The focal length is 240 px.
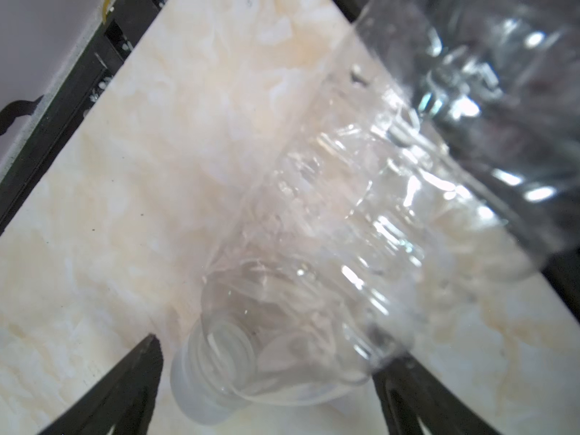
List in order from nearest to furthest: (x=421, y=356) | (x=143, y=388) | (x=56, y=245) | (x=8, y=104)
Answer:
(x=143, y=388) → (x=421, y=356) → (x=56, y=245) → (x=8, y=104)

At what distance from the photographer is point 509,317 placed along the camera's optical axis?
9.3 centimetres

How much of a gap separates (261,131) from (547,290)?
4.26 inches

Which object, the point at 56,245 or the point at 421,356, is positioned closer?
the point at 421,356

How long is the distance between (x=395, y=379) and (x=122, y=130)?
14.0 cm

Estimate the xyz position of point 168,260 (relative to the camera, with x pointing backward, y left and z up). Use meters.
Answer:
(-0.111, 0.058, -0.019)

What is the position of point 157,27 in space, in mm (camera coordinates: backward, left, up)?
(-92, 55, 74)

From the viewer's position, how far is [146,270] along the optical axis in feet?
0.376

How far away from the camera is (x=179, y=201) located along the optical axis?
0.344 ft

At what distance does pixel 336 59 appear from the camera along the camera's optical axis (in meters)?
0.085

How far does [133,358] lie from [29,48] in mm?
186

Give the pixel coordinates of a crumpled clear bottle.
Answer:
(302, 301)

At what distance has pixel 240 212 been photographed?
0.101 metres

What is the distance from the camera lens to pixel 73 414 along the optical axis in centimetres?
5.7

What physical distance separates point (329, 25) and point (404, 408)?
12.1 centimetres

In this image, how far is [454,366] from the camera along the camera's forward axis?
9.9 cm

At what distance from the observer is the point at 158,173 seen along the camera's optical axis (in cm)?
10.4
